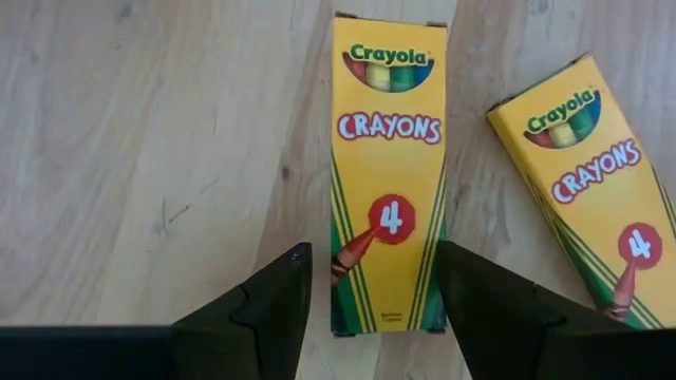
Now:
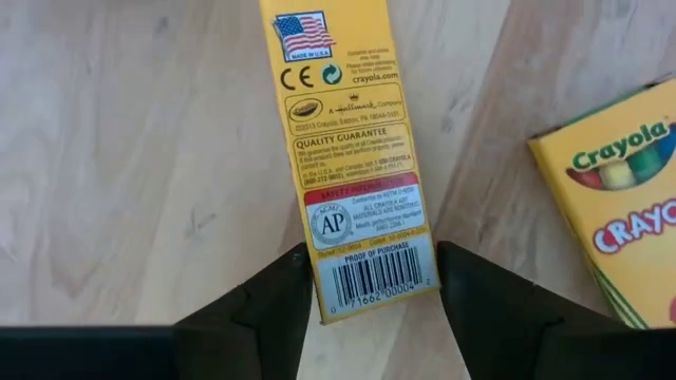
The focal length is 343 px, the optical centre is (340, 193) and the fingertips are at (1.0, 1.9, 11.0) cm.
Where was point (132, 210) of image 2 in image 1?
[89, 206]
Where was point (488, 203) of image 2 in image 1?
[460, 171]
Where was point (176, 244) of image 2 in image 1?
[143, 241]
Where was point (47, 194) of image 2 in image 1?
out of view
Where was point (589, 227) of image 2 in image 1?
[548, 181]
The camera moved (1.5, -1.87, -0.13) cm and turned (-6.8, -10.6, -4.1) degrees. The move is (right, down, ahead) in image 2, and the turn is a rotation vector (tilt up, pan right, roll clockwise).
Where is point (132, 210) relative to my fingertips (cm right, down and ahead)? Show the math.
In image 1: (89, 206)
Lens distortion: small
Without the rotation = (89, 206) rotated by (6.8, 10.6, 4.1) degrees = (176, 152)
Parallax in y = 152 - 210 = -58 px
Pixels from centre = 152 - 193 = -41 px
Depth = (focal length × move down - pixels from centre × move ahead) / parallax = (343 × (-1.87) - (-41) × (-0.13)) / (-58) = (-641.41 - 5.33) / (-58) = -646.74 / (-58) = 11.2 cm
Right of the camera = (x - centre x) × depth / focal length = (132 - 340) × 11.2 / 343 = -6.8 cm
Down from the camera = (y - centre y) × depth / focal length = (210 - 193) × 11.2 / 343 = 0.6 cm
From the fingertips = (right, down, depth) - fingertips = (-6.8, 0.6, 11.2) - (1.0, 1.9, 11.0) = (-7.8, -1.3, 0.2) cm
Between the fingers? no
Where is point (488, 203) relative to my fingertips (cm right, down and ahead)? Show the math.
In image 1: (460, 171)
Lens distortion: small
Without the rotation = (460, 171) rotated by (6.8, 10.6, 4.1) degrees = (542, 138)
Parallax in y = 138 - 203 = -65 px
Pixels from centre = 138 - 193 = -55 px
Depth = (focal length × move down - pixels from centre × move ahead) / parallax = (343 × (-1.87) - (-55) × (-0.13)) / (-65) = (-641.41 - 7.15) / (-65) = -648.56 / (-65) = 10.0 cm
Right of the camera = (x - centre x) × depth / focal length = (488 - 340) × 10.0 / 343 = 4.3 cm
Down from the camera = (y - centre y) × depth / focal length = (203 - 193) × 10.0 / 343 = 0.3 cm
From the fingertips = (right, down, depth) - fingertips = (4.3, 0.3, 10.0) - (1.0, 1.9, 11.0) = (3.3, -1.6, -1.0) cm
Between the fingers? no
